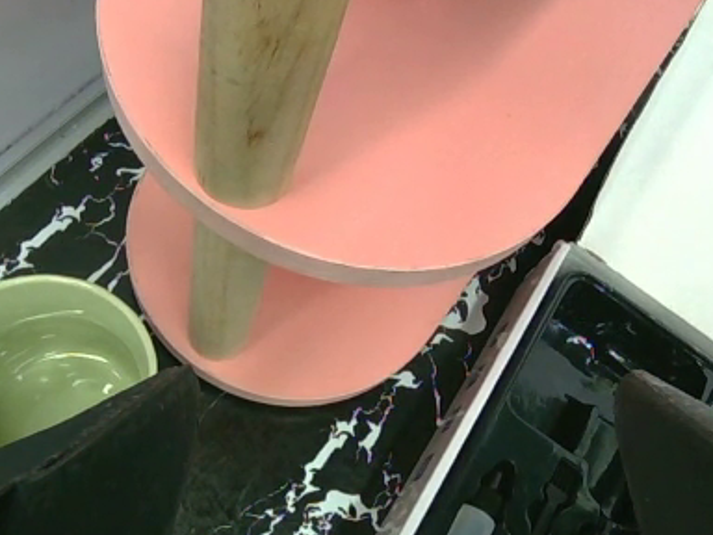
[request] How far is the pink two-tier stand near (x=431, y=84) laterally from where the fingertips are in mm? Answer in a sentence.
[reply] That's 7 mm to the right.
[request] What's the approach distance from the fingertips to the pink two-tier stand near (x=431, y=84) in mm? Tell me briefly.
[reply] Estimated 135 mm.
